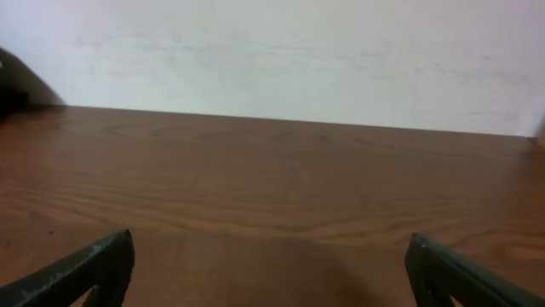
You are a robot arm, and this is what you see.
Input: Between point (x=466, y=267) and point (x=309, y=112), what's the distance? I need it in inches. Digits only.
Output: 22
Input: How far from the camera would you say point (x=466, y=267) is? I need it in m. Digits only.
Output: 0.07
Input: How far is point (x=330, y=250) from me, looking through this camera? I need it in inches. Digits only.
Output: 12
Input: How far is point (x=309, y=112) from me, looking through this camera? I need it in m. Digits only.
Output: 0.61
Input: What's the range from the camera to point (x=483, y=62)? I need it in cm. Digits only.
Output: 53
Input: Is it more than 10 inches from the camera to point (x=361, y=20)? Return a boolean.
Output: true
